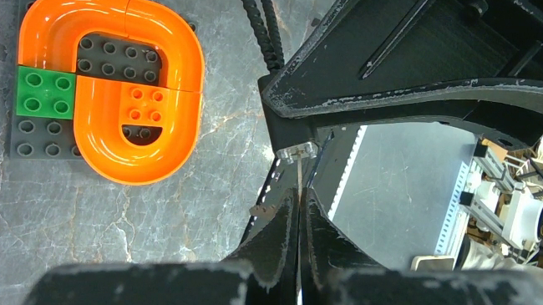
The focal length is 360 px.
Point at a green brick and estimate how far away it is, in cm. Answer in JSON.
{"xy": [44, 90], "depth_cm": 23.6}
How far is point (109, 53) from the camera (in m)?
0.275
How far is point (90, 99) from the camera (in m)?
0.259
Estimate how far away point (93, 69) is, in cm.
27.1
